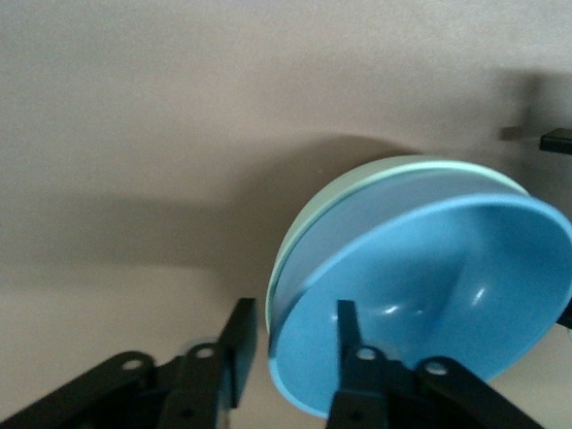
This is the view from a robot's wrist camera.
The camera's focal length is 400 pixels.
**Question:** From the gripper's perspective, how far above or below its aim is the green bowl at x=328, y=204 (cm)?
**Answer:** Should be 5.4 centimeters up.

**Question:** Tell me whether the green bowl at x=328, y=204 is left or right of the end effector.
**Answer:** Pretty sure it's right.

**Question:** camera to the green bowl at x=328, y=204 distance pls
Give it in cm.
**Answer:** Roughly 16.5 centimeters.

